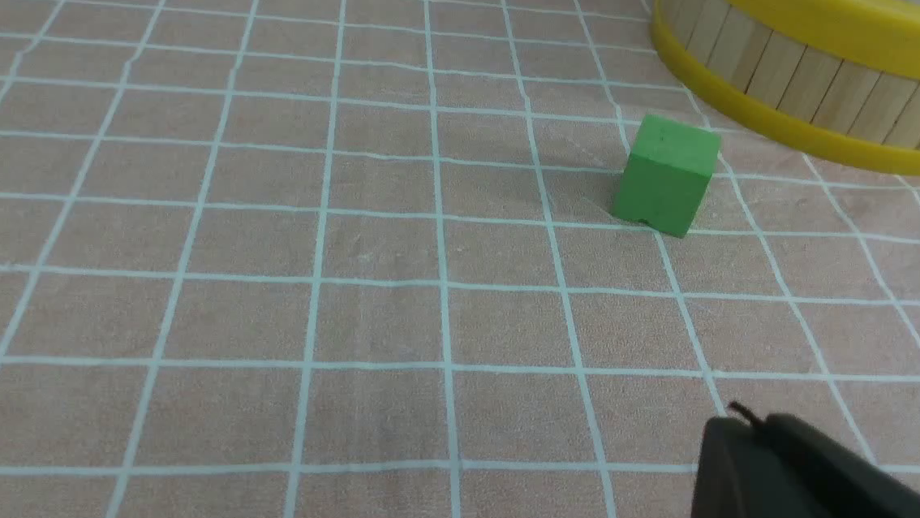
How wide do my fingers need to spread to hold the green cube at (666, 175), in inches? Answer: 1.3 in
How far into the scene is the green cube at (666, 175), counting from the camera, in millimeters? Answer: 301 mm
